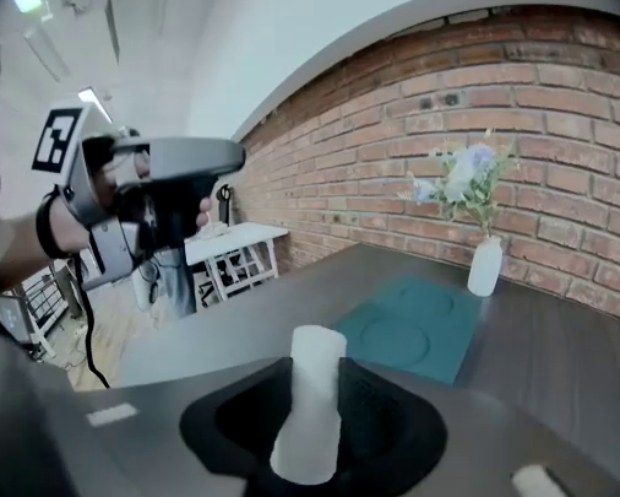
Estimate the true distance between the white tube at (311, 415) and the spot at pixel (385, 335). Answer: 13.8 centimetres
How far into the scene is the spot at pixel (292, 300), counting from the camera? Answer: 39.9 centimetres
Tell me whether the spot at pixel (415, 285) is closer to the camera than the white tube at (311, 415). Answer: No
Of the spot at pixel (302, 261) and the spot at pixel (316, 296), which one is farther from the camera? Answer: The spot at pixel (302, 261)
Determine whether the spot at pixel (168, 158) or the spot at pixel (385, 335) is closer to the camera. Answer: The spot at pixel (168, 158)
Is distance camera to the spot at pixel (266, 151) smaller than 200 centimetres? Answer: Yes
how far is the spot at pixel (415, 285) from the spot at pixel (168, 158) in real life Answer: 34.1 centimetres
